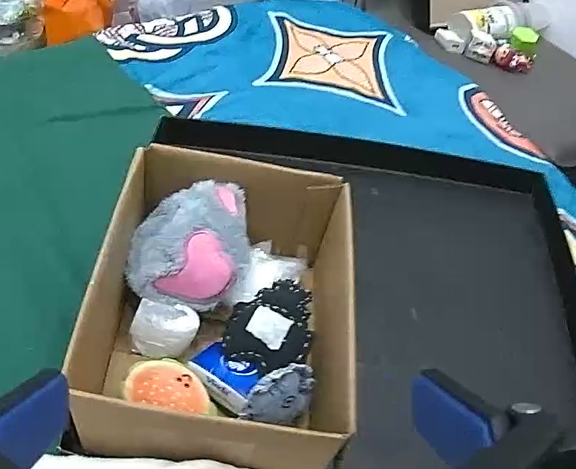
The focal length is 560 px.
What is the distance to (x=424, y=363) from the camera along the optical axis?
422 millimetres

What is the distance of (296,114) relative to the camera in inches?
24.26

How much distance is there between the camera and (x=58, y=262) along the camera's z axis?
432 mm

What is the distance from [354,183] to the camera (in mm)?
543

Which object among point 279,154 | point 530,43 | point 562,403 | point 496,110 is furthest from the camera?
point 530,43

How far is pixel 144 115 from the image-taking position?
1.875 ft

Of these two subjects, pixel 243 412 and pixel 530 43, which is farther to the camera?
pixel 530 43

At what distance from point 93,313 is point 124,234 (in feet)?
0.23

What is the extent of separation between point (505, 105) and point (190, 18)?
477 mm

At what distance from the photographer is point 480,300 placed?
18.64 inches

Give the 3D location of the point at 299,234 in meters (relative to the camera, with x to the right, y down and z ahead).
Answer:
(0.009, 0.000, 0.426)

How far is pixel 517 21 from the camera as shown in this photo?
3.004ft

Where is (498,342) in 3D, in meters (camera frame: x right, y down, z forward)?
(0.183, 0.092, 0.447)

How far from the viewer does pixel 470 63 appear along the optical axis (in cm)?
84.9

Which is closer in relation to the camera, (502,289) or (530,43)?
(502,289)

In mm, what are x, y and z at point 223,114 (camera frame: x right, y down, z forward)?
(-70, -132, 597)

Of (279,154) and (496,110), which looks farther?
(496,110)

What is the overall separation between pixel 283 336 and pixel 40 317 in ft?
0.64

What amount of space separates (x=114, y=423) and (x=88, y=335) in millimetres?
56

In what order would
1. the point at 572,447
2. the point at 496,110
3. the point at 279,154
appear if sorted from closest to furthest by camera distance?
the point at 572,447
the point at 279,154
the point at 496,110

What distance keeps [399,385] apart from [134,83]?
1.450 ft

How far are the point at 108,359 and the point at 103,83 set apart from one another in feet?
1.23

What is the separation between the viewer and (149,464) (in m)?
0.26
